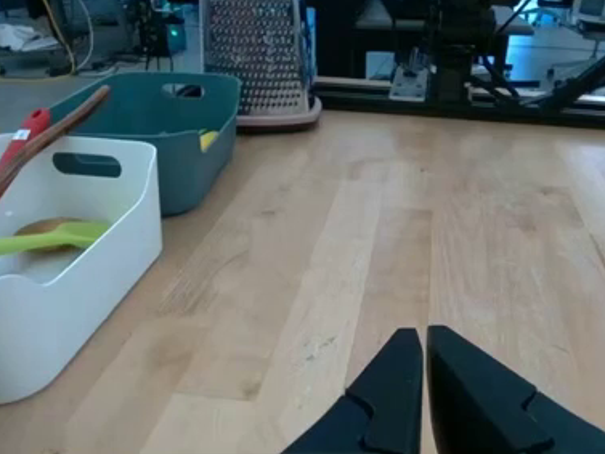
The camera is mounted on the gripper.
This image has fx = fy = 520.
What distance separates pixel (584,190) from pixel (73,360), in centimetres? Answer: 48.5
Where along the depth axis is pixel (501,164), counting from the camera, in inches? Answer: 22.7
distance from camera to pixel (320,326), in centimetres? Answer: 34.4
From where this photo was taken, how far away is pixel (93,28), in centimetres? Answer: 487.7
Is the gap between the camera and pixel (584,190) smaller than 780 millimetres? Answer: Yes.
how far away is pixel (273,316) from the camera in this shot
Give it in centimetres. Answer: 35.5
